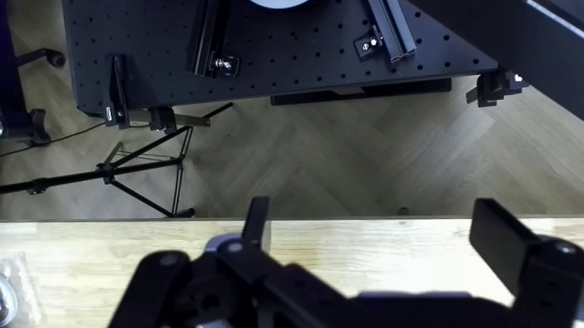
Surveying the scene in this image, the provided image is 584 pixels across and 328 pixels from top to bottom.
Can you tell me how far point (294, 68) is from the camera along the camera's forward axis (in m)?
0.54

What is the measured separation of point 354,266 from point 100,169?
81.2 cm

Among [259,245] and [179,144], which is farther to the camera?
[179,144]

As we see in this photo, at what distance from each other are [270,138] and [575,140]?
38.46 inches

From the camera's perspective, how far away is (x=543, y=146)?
1.14 meters

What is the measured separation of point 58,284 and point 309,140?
0.84 meters

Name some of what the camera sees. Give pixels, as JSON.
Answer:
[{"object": "mug", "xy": [222, 240]}]

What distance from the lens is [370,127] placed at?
1282 millimetres

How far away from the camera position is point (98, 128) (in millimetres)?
1588

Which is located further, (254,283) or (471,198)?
(471,198)

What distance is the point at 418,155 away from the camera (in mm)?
1246

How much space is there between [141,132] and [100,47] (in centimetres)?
94.4

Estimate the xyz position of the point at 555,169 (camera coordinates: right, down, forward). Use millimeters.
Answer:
(815, 17, 1139)

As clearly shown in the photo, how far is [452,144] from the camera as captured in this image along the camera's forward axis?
3.983ft

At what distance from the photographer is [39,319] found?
83.8cm

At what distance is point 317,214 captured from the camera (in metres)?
1.36

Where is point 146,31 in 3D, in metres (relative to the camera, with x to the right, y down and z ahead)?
(-0.230, -0.211, 0.606)
